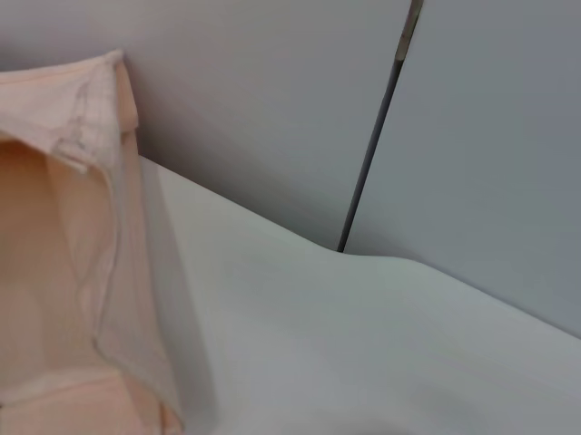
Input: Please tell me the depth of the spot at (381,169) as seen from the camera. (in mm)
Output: 310 mm.
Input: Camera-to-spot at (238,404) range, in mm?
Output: 257 mm.
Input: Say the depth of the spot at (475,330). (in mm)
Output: 308 mm.
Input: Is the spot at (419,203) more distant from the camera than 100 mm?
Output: Yes.
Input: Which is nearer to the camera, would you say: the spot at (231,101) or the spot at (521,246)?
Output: The spot at (521,246).
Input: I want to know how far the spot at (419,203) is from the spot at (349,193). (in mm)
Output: 45 mm.
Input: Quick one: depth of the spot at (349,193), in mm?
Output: 335 mm.
